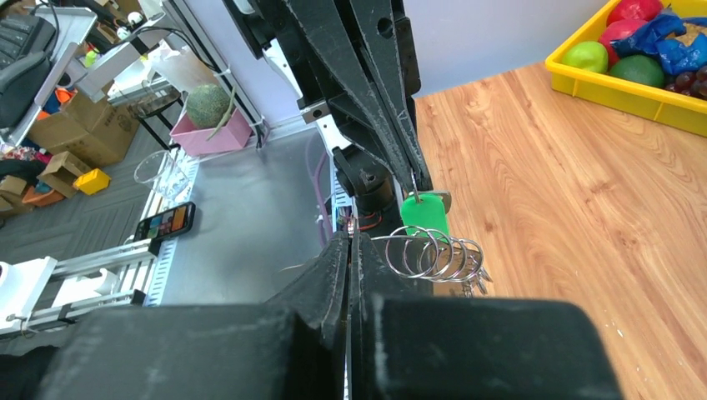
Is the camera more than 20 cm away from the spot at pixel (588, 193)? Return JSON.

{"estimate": true}

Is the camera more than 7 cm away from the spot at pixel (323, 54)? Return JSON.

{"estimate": true}

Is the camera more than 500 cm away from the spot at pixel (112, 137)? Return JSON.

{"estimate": false}

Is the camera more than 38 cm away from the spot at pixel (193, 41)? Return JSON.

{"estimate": true}

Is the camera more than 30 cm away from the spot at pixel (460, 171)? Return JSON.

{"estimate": true}

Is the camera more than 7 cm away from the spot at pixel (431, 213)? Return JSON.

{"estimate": true}

